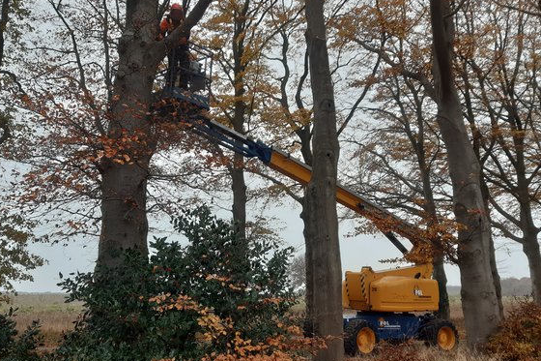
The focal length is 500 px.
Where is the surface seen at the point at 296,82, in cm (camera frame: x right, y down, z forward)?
(94, -360, 1852)

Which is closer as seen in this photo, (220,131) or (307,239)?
(220,131)

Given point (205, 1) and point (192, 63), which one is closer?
point (205, 1)

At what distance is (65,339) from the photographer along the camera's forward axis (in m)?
5.89

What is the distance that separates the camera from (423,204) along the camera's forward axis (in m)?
18.8

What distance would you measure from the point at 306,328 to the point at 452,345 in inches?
209

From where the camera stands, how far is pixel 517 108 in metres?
19.3

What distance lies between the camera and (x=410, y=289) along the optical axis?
13.9 metres

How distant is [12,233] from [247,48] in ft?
30.2

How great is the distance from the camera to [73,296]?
18.8 ft

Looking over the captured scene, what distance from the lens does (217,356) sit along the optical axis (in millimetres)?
4756

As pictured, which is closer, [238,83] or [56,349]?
[56,349]

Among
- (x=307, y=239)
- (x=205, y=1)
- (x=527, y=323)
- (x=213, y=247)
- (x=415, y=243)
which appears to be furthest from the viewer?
(x=307, y=239)

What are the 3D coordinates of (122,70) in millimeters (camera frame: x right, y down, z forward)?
(-2279, -1692, 7706)

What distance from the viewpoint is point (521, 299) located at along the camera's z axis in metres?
11.3

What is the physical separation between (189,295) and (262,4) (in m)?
13.9

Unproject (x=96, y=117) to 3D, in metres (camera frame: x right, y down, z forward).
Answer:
(-2.91, -1.05, 8.36)

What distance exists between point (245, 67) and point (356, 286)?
818 centimetres

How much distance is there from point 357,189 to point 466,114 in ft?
18.4

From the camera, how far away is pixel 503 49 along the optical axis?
17.9 metres

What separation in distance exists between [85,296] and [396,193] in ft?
57.1

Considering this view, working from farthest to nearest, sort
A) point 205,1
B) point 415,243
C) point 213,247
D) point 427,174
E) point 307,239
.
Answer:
point 427,174
point 307,239
point 415,243
point 205,1
point 213,247

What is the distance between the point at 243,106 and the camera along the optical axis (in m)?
17.1
